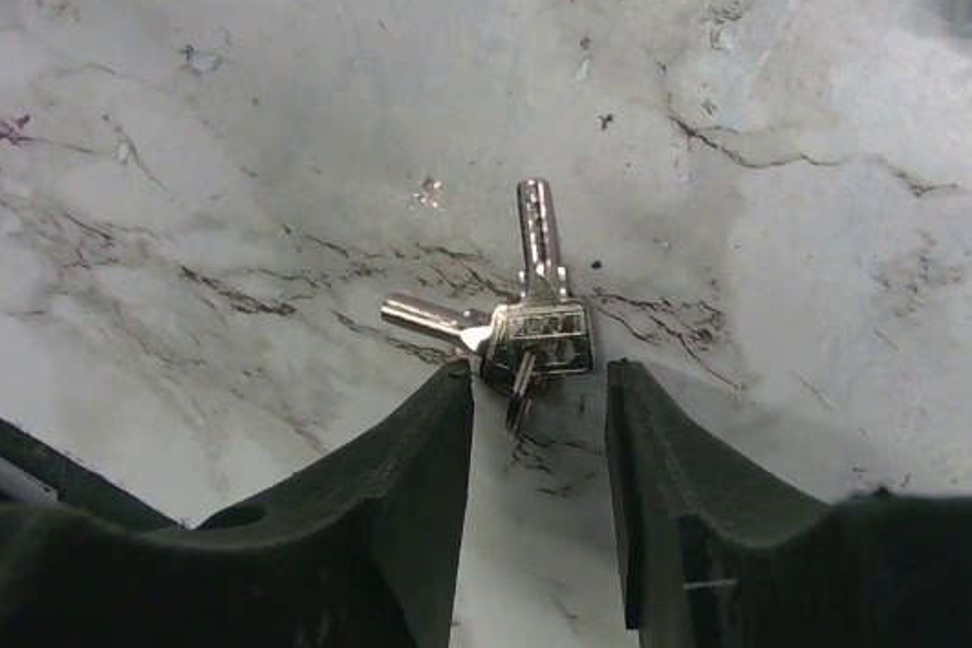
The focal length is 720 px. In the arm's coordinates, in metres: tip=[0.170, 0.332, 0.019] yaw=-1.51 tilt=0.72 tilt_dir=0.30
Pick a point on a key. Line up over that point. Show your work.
Key: at (539, 323)
Where the gripper would land: (548, 374)
Gap right in the image ≈ -0.001 m
Gap up in the image ≈ 0.011 m
Image right, in the arm's axes = (cos(yaw), sin(yaw)) = (cos(-1.51), sin(-1.51)) = (0.061, -0.998)
Image up, in the arm's axes = (-sin(yaw), cos(yaw)) = (0.998, 0.061)
Move = gap right × image right + gap up × image up = -0.001 × (0.061, -0.998) + 0.011 × (0.998, 0.061) = (0.011, 0.002) m
New position = tip + move = (0.170, 0.332) + (0.011, 0.002) = (0.181, 0.334) m
Length of the move = √(0.011² + 0.002²) = 0.011 m
Lined up before the move (within 0.02 m)? 0.011 < 0.02, so yes
